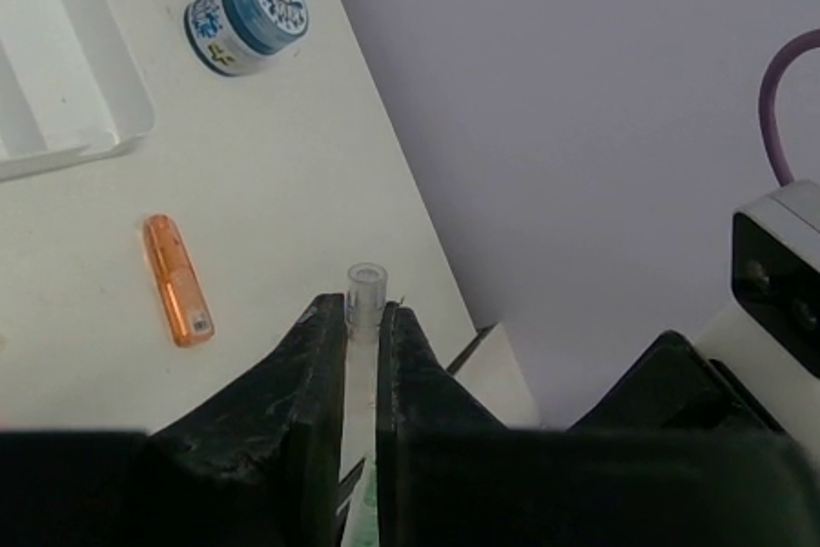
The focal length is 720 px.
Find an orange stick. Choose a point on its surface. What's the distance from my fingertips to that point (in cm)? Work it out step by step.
Where the fingertips would meet: pixel (362, 318), depth ≈ 14.9 cm
Orange stick: pixel (177, 279), depth ≈ 44.4 cm
Ahead = object depth - fingertip depth = 44.4 - 14.9 = 29.5 cm
Right of the fingertips ≈ -12.7 cm
Down from the fingertips ≈ 0.9 cm
Distance = sqrt(ahead^2 + right^2 + down^2) = sqrt(29.5^2 + (-12.7)^2 + 0.9^2) = 32.1 cm
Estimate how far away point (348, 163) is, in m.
0.67
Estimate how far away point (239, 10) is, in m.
0.51
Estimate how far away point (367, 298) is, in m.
0.14
